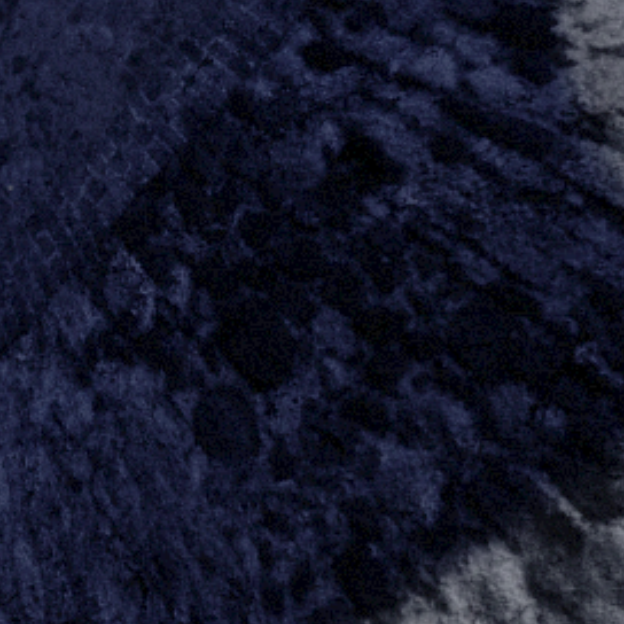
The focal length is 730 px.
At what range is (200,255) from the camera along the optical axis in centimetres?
248

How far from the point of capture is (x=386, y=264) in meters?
2.13

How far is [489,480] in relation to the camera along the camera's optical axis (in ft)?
6.00

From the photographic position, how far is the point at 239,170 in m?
2.51

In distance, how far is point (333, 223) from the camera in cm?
226

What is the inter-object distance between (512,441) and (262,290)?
0.86 m

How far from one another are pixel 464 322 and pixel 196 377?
2.80 ft

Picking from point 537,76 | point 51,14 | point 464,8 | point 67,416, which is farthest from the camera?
point 51,14

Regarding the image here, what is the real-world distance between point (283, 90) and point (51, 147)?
233 centimetres

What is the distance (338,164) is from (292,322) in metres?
0.53

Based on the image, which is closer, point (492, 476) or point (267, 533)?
point (492, 476)

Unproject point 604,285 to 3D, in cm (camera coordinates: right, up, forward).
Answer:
(68, 8, 184)

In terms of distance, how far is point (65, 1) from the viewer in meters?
4.69

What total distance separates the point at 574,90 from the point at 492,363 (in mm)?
776

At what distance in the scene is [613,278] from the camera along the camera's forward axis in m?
1.83

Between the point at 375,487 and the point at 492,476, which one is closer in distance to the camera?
the point at 492,476

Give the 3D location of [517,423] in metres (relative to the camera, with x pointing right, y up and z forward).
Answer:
(0.47, -0.25, 1.84)

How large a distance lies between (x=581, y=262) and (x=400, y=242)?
479mm

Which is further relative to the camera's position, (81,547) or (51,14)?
(51,14)

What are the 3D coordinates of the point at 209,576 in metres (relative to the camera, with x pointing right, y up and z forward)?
(-0.29, -0.71, 2.09)

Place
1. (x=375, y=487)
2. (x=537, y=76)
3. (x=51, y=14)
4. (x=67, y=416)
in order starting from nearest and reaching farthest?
(x=375, y=487), (x=537, y=76), (x=67, y=416), (x=51, y=14)

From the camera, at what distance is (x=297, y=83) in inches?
99.0

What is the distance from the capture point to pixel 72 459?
246cm
